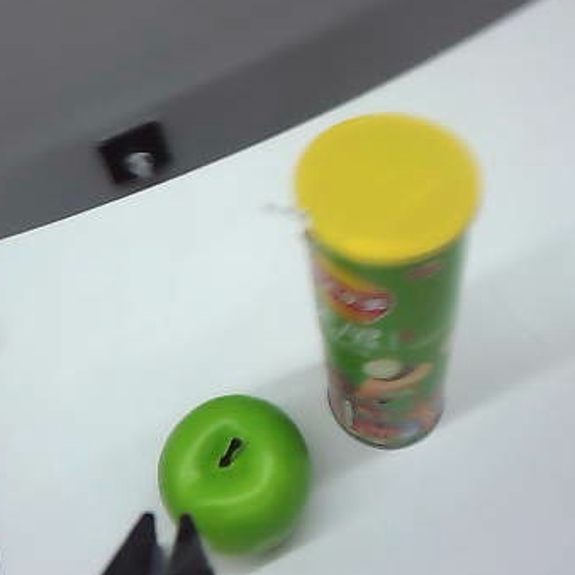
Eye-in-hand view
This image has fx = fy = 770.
L/R of the yellow lid w.r.t. gripper - right
distance, fingertips to the apple - 29.3 cm
remaining fingertip advance to the yellow lid - 20.6 cm
